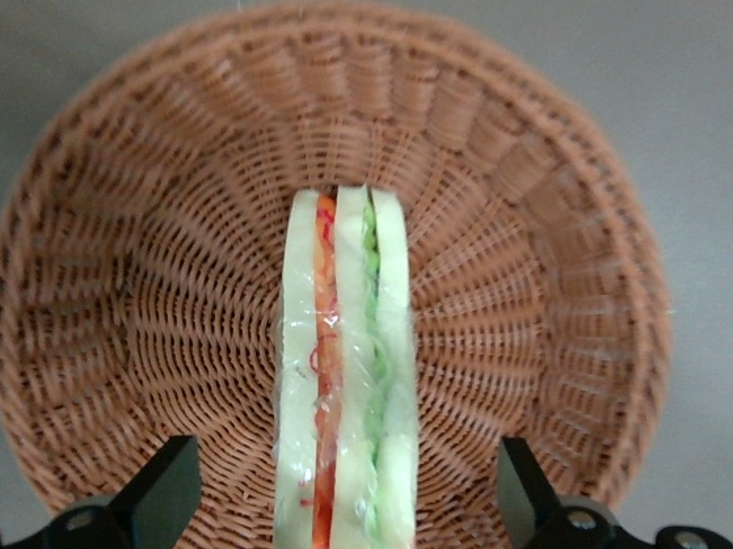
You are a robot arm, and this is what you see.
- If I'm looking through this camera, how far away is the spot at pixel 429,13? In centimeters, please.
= 24.4
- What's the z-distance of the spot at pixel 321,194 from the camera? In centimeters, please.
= 22.1
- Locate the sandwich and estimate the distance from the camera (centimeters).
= 348,418, 16.9 cm
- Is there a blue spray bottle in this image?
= No.
